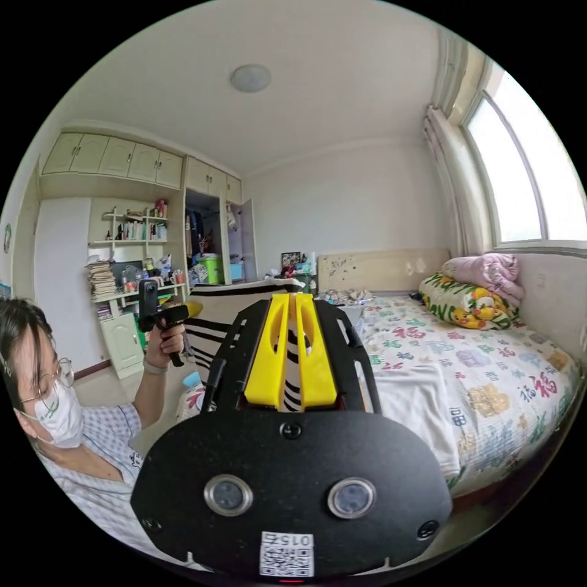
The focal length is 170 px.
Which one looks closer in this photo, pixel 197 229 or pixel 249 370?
pixel 249 370

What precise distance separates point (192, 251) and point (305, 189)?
1.945 meters

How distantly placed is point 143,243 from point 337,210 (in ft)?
9.162

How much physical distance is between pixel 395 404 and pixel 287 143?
3119mm

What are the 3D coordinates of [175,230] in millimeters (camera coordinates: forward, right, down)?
(1927, -1621, -902)

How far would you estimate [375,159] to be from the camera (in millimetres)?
1900

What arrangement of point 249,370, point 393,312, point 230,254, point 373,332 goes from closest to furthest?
point 249,370
point 373,332
point 393,312
point 230,254

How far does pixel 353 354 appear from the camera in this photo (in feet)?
0.241

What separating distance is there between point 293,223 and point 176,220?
174.8cm

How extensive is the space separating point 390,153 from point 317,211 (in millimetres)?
1504

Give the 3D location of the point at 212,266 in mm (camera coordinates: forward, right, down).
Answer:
(2420, -1231, -455)

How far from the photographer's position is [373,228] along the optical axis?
2152 mm

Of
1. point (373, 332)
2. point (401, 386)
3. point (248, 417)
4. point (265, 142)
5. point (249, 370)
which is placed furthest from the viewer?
point (265, 142)

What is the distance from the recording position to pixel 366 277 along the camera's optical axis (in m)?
2.258

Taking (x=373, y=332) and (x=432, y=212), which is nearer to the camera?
(x=373, y=332)

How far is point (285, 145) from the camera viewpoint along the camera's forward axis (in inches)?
81.37

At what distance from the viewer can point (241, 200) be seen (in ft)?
9.334

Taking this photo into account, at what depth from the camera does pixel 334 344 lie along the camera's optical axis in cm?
7.9

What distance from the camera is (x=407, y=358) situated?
2.261 feet

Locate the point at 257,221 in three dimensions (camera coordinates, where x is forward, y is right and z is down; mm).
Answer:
(2828, -642, -1313)

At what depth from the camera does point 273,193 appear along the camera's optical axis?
264.2cm

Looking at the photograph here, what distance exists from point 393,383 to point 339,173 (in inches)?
108.81
